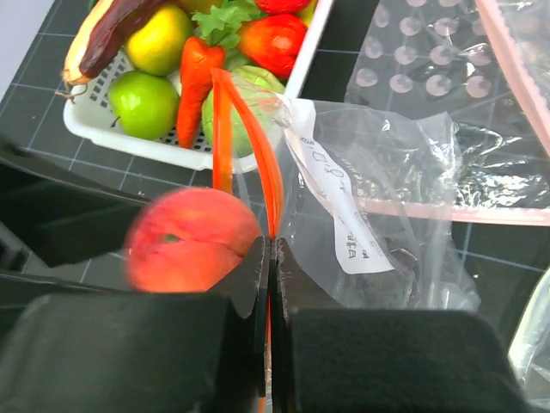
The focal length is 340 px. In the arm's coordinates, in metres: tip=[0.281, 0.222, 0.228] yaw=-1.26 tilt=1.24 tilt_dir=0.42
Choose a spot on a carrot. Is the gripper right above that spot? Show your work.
Carrot: at (193, 86)
Spot straight below the gripper: (334, 291)
Offset right in the image: about -0.118 m
Offset up in the image: about 0.196 m
Image right, in the arm's axes = (cos(yaw), sin(yaw)) = (cos(-1.26), sin(-1.26)) = (0.306, -0.952)
Image up, in the arm's axes = (-sin(yaw), cos(yaw)) = (0.952, 0.306)
Move = offset right * image right + offset up * image up = -0.118 * (0.306, -0.952) + 0.196 * (0.952, 0.306) = (0.150, 0.172) m
Goal = tip + move = (0.281, 0.222) + (0.150, 0.172) = (0.431, 0.394) m
Distance to move = sqrt(0.150^2 + 0.172^2) = 0.228 m
Lined up (within 0.02 m)? 0.228 >= 0.02, so no
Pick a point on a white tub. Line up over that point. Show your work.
White tub: at (137, 146)
Spot straight below the gripper: (334, 291)
Offset right in the image: about -0.170 m
Offset up in the image: about 0.132 m
Image right, in the arm's axes = (cos(yaw), sin(yaw)) = (cos(-1.26), sin(-1.26)) = (0.306, -0.952)
Image up, in the arm's axes = (-sin(yaw), cos(yaw)) = (0.952, 0.306)
Move = offset right * image right + offset up * image up = -0.170 * (0.306, -0.952) + 0.132 * (0.952, 0.306) = (0.074, 0.202) m
Goal = tip + move = (0.281, 0.222) + (0.074, 0.202) = (0.355, 0.424) m
Distance to move = sqrt(0.074^2 + 0.202^2) = 0.215 m
Lined up before the move (within 0.02 m)? 0.215 >= 0.02, so no
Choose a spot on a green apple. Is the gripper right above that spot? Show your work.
Green apple: at (143, 103)
Spot straight below the gripper: (334, 291)
Offset right in the image: about -0.180 m
Offset up in the image: about 0.191 m
Image right, in the arm's axes = (cos(yaw), sin(yaw)) = (cos(-1.26), sin(-1.26)) = (0.306, -0.952)
Image up, in the arm's axes = (-sin(yaw), cos(yaw)) = (0.952, 0.306)
Move = offset right * image right + offset up * image up = -0.180 * (0.306, -0.952) + 0.191 * (0.952, 0.306) = (0.127, 0.230) m
Goal = tip + move = (0.281, 0.222) + (0.127, 0.230) = (0.408, 0.452) m
Distance to move = sqrt(0.127^2 + 0.230^2) = 0.263 m
Lined up (within 0.02 m)? 0.263 >= 0.02, so no
